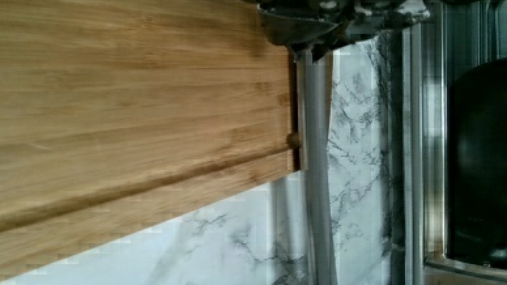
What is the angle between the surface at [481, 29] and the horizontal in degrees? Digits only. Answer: 31
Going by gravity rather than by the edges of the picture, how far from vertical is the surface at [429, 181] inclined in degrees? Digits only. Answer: 7
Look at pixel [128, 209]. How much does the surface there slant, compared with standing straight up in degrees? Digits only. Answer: 88
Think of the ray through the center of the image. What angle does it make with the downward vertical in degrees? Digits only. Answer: 51
